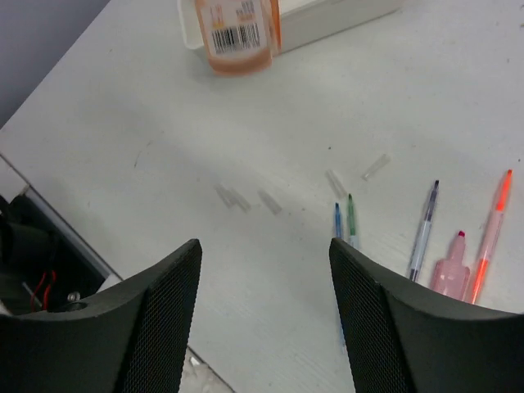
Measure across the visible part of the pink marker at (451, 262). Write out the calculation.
Real size ≈ 2.5 cm
Edge pixels: (441, 260), (468, 267)
Size in the image = sqrt((468 - 441)^2 + (267 - 260)^2) = 28 px
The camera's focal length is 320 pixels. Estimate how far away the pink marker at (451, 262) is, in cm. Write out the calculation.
Distance = focal length * real size / size in the image = 320 * 2.5 / 28 = 28.6 cm
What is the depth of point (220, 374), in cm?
31.6
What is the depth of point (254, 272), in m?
0.34
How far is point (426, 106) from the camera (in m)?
0.35
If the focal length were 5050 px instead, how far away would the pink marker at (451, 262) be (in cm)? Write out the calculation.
Distance = focal length * real size / size in the image = 5050 * 2.5 / 28 = 450.9 cm
